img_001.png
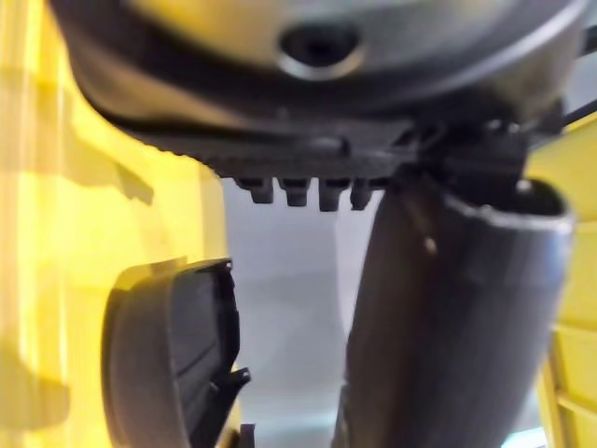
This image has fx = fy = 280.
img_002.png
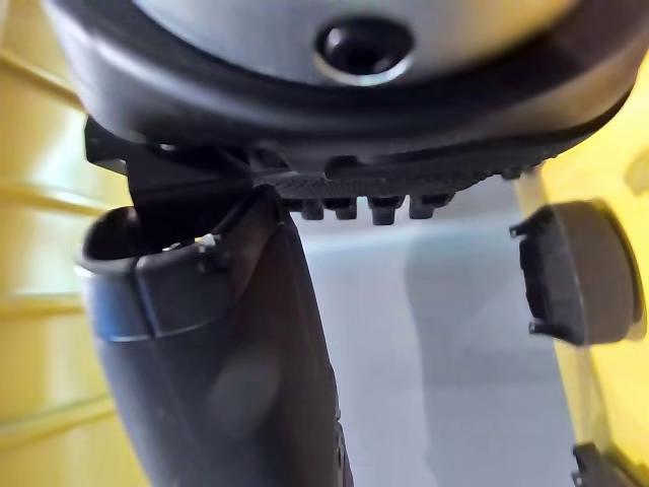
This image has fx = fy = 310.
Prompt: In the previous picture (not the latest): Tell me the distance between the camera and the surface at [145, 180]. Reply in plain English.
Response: About 21.3 cm.

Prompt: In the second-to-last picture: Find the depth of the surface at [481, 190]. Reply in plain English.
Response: 5.1 cm, roughly.

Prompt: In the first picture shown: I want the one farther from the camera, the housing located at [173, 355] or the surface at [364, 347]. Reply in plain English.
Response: The more distant is the housing located at [173, 355].

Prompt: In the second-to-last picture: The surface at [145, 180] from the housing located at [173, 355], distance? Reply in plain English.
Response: approx 13.6 cm

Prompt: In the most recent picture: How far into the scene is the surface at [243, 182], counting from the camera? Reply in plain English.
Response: Looks like 6.9 cm.

